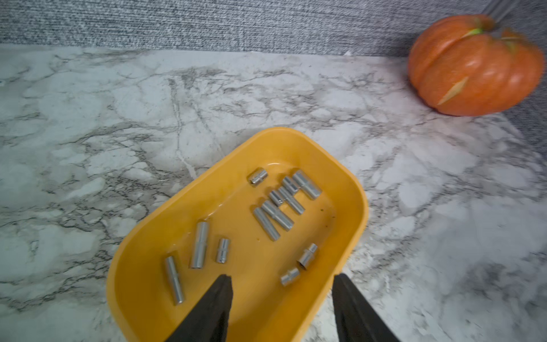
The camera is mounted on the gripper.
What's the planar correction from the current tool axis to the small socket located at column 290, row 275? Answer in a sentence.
The alignment correction needed for the small socket located at column 290, row 275 in gripper coordinates is 1 cm to the right and 11 cm down.
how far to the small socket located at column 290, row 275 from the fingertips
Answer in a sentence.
Distance from the claw tips to the small socket located at column 290, row 275 is estimated at 14 cm.
